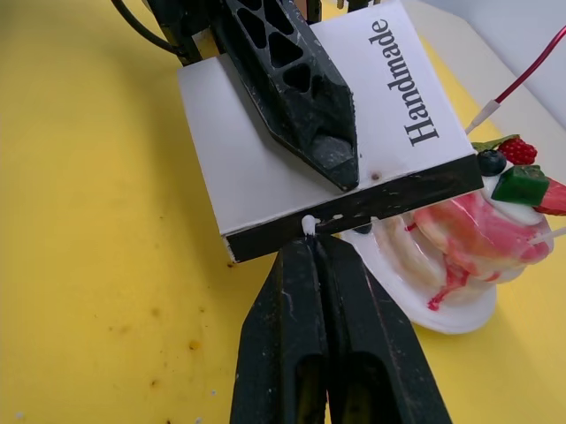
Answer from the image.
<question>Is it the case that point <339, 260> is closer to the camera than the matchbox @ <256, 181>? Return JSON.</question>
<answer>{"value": true}</answer>
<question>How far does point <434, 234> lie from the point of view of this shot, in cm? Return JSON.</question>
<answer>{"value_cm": 17.3}</answer>
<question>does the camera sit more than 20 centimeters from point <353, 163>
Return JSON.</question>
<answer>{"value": false}</answer>
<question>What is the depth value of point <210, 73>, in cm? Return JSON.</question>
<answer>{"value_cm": 12.0}</answer>
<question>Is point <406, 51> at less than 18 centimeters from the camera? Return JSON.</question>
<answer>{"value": true}</answer>
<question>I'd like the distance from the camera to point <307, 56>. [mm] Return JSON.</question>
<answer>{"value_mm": 107}</answer>
